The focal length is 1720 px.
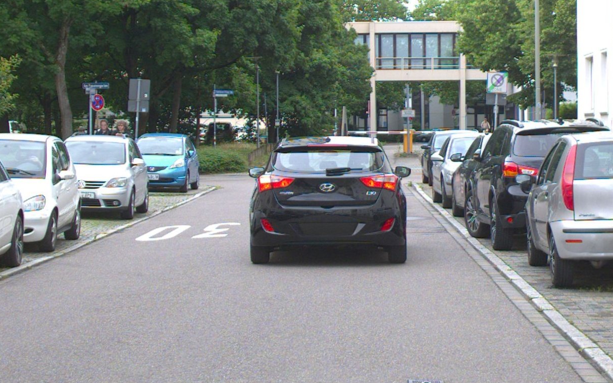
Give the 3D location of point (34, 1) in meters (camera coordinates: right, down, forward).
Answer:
(-9.85, -6.84, 62.57)

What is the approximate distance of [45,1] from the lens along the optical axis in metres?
64.7

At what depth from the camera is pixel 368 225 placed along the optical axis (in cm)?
1866

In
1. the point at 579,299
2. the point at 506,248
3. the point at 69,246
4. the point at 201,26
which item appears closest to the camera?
the point at 579,299

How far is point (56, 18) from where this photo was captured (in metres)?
67.7

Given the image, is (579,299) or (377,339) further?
(579,299)

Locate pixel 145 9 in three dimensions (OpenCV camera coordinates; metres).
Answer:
(-6.66, -7.50, 71.34)

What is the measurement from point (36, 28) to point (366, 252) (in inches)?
1739

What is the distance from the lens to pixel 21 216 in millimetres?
20060

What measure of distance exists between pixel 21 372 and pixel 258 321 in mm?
2810

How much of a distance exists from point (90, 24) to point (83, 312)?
56.4m

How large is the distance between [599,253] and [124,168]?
1752 centimetres

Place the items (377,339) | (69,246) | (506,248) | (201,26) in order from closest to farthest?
(377,339), (506,248), (69,246), (201,26)

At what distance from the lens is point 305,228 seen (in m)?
18.6

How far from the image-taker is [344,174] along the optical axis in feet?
61.4

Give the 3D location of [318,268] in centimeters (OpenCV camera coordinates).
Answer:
(13, 86, 1939)

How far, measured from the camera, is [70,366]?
11540 mm

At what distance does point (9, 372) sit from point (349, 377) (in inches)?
92.1

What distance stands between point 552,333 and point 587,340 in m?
0.71

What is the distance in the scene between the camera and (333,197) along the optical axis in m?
18.7

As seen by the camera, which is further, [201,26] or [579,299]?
[201,26]

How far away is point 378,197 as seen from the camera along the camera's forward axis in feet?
61.6

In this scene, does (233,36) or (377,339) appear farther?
(233,36)
